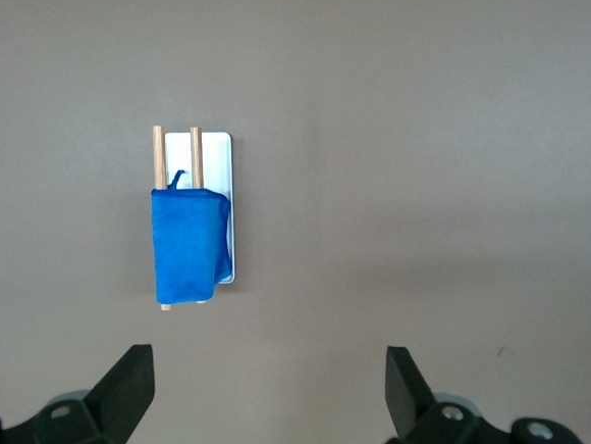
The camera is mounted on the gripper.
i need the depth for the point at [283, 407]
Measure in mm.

673 millimetres.

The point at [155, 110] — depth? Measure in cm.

62 centimetres.

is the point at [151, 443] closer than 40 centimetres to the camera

Nope.

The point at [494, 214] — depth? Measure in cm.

64 centimetres.

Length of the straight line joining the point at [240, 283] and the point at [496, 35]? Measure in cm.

56 centimetres.

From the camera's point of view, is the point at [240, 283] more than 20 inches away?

Yep.

